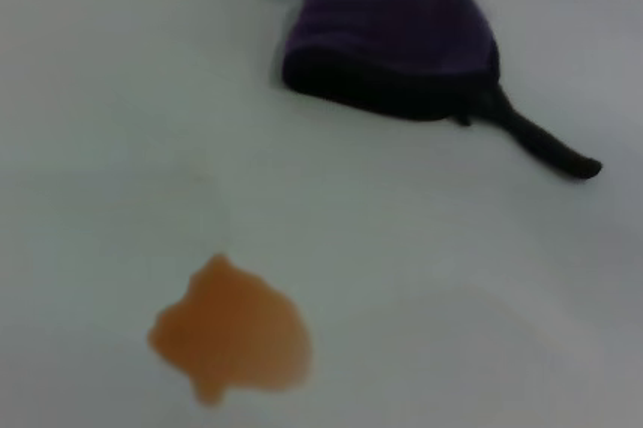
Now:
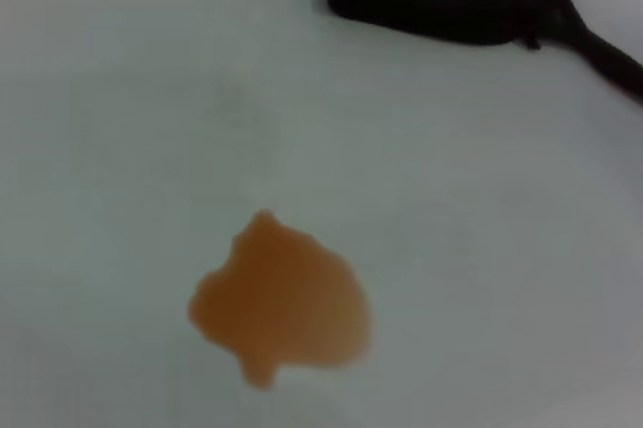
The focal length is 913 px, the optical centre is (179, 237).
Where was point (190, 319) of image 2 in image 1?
[149, 345]
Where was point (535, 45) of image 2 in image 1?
[466, 122]
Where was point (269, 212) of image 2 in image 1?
[224, 255]
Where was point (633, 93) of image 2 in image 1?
[553, 166]
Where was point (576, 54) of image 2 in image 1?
[503, 131]
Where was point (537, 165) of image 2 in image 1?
[465, 225]
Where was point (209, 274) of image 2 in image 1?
[168, 306]
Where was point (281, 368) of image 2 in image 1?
[230, 389]
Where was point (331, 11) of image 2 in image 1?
[286, 86]
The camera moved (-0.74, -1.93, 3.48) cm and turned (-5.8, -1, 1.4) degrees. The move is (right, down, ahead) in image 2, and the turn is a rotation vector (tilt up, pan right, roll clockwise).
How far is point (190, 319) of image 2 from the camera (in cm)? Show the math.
In image 1: (149, 345)
Lens distortion: small
Corrected for the turn = (149, 345) rotated by (5.8, 1, -1.4) degrees = (167, 253)
Parallax in y = 253 - 319 = -66 px
Pixels from centre = 253 - 237 = 16 px
Depth = (focal length * move down - pixels from centre * move ahead) / parallax = (913 * (-1.93) - 16 * 3.48) / (-66) = (-1762.09 - 55.68) / (-66) = -1817.77 / (-66) = 27.5 cm
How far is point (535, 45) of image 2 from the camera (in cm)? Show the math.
In image 1: (466, 122)
Lens distortion: small
Corrected for the turn = (466, 122) rotated by (5.8, 1, -1.4) degrees = (485, 18)
Parallax in x = 485 - 535 = -50 px
Pixels from centre = 485 - 179 = 306 px
Depth = (focal length * move right - pixels from centre * move ahead) / parallax = (913 * (-0.74) - 306 * 3.48) / (-50) = (-675.62 - 1064.88) / (-50) = -1740.5 / (-50) = 34.8 cm
